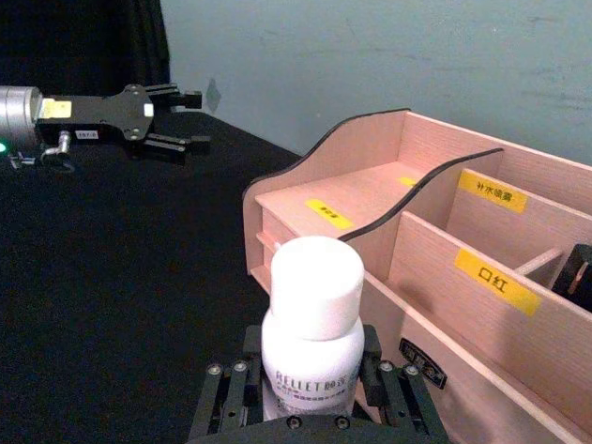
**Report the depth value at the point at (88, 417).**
The z-distance from the camera to the point at (88, 417) is 23.3 cm.

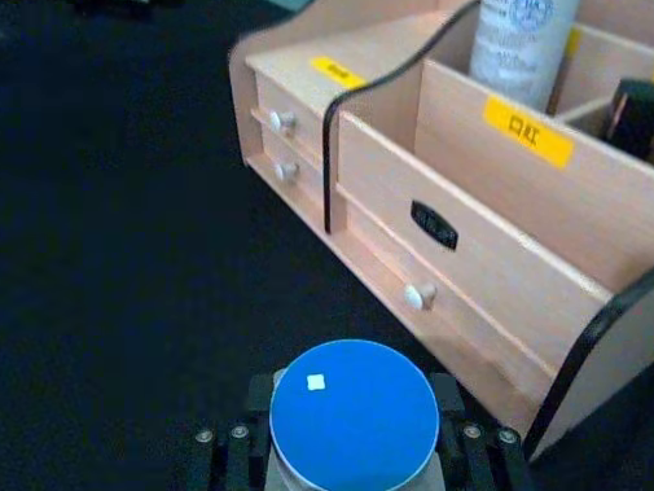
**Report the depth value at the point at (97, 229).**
The z-distance from the camera to the point at (97, 229) is 33.7 cm.

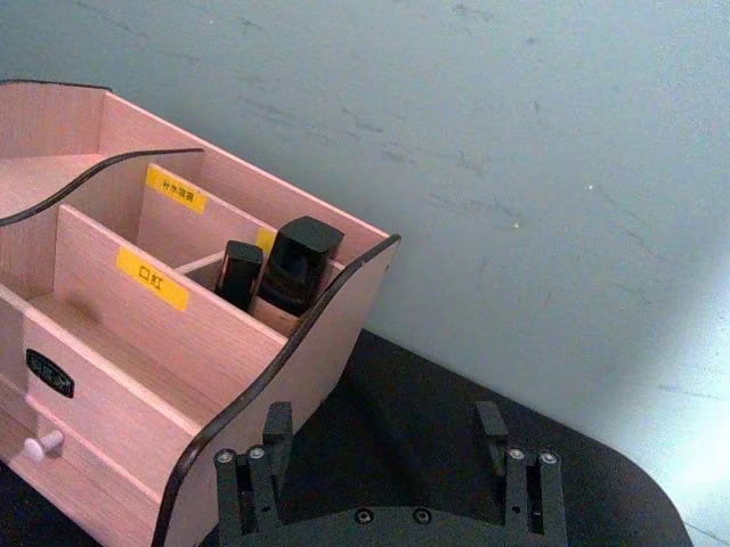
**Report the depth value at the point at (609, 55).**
The z-distance from the camera to the point at (609, 55) is 32.0 cm.

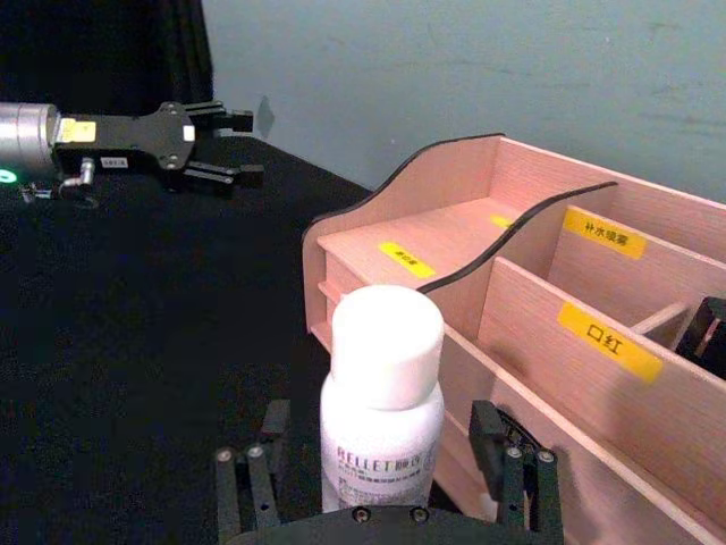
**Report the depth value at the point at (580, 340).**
The z-distance from the camera to the point at (580, 340) is 22.1 cm.

